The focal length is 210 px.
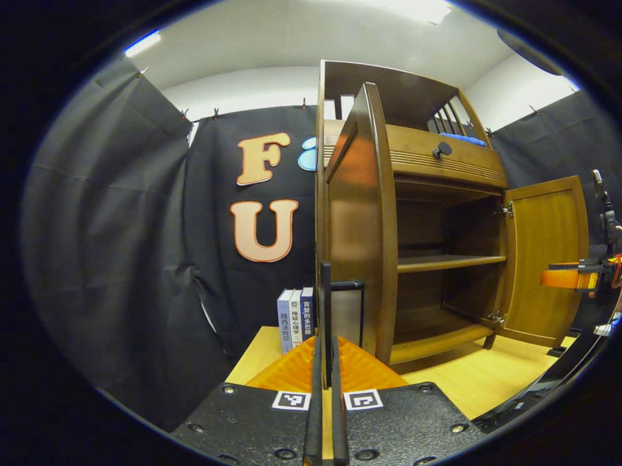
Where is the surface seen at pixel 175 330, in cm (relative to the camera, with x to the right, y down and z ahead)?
(-60.8, 47.7, 67.6)

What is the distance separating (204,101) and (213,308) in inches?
58.87

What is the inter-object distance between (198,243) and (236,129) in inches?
27.13

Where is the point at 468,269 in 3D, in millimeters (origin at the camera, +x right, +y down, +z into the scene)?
(566, 149, 580)

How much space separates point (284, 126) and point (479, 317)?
1.261m

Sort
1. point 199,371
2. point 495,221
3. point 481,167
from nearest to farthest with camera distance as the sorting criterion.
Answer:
point 481,167
point 495,221
point 199,371

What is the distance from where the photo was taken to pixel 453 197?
532 millimetres

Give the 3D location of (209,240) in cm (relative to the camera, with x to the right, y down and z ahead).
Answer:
(-49.3, 3.9, 92.3)

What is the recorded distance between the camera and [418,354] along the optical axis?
1.379 ft

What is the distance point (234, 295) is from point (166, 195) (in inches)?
25.00

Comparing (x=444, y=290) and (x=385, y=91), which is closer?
(x=385, y=91)

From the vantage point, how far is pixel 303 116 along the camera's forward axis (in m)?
0.930

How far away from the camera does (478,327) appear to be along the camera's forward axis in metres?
0.446

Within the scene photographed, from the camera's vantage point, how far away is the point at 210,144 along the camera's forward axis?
93.0 centimetres

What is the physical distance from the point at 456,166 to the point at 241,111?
1117 millimetres

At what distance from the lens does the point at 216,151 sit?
3.048 ft

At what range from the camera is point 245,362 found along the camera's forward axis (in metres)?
0.500

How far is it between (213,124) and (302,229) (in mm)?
869

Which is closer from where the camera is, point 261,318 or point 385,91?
point 385,91

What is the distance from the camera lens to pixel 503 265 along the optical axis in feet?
1.317

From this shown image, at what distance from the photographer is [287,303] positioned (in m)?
0.574

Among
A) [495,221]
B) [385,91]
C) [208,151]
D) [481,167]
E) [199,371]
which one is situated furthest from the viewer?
[208,151]

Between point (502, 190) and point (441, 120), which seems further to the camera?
point (441, 120)
